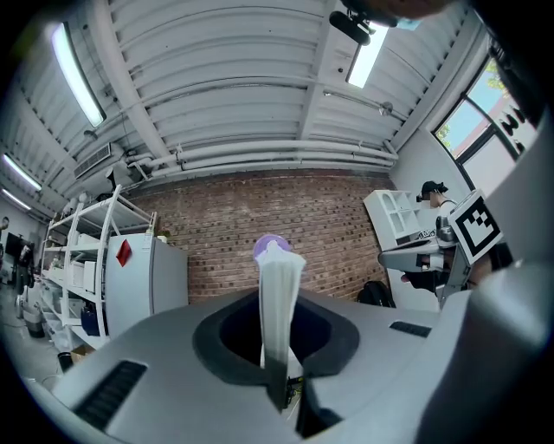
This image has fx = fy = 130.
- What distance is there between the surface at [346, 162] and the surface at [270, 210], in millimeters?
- about 1440 millimeters
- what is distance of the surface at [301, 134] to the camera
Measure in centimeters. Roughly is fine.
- about 150 centimeters
